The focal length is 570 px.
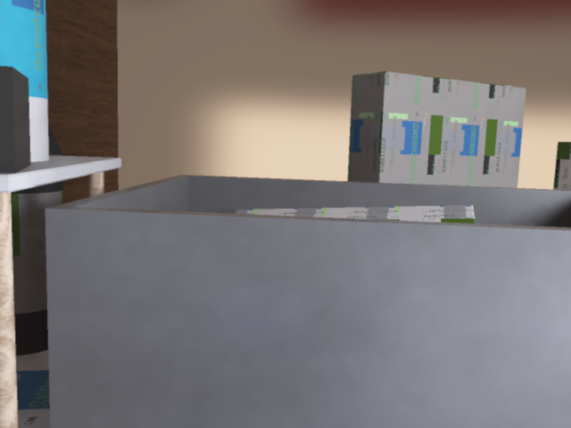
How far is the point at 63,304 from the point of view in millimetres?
290

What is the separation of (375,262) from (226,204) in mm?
276

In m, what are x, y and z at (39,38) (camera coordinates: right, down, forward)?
(-0.154, -0.110, 0.364)

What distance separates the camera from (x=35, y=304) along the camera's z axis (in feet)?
1.767

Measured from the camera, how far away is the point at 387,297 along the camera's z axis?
277mm

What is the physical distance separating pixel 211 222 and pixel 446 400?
0.146 meters

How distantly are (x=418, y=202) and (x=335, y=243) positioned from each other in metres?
0.263

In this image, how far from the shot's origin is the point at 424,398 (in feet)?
0.927

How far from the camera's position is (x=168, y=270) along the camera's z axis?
0.283m

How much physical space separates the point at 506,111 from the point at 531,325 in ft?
1.402

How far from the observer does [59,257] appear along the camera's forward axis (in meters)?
0.287

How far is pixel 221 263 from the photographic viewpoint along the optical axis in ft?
0.922

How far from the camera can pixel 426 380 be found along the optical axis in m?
0.281

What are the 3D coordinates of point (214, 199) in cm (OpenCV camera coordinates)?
(-6.5, -1.4, 53.1)

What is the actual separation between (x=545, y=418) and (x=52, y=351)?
0.818ft

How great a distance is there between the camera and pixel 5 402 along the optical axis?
11.44 inches

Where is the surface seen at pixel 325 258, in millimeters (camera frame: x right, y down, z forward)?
(19, 21, 277)

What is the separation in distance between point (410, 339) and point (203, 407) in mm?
110
